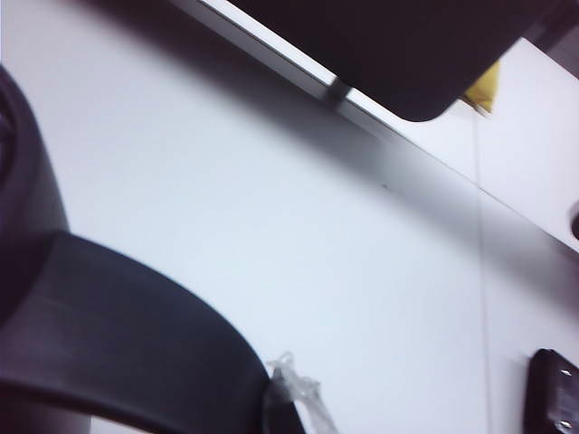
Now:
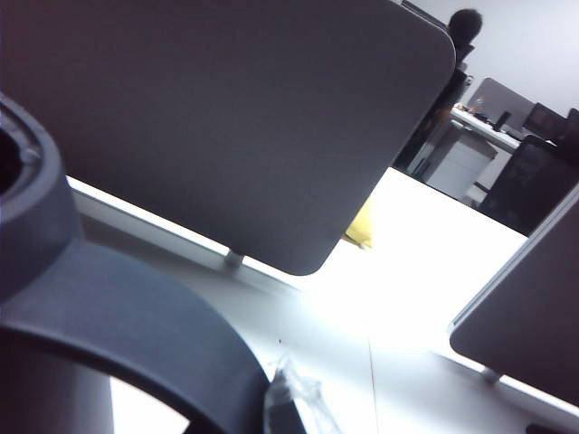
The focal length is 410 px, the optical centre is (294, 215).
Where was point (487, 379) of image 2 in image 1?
out of view
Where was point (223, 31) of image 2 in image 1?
out of view
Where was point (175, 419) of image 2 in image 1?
[274, 239]
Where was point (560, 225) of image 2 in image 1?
out of view
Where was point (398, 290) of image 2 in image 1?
[515, 163]
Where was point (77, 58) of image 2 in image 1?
out of view
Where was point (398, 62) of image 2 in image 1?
out of view
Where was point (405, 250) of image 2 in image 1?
[526, 123]
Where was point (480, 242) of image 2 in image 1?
out of view
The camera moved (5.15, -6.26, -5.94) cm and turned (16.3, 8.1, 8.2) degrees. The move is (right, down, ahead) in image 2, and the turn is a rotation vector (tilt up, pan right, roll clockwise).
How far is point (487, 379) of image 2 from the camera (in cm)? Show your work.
Match in image 1: out of view, so can't triangulate
Estimated depth ≈ 58.9 cm
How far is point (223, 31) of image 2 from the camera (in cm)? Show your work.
Match in image 1: out of view, so can't triangulate
Estimated depth ≈ 39.5 cm
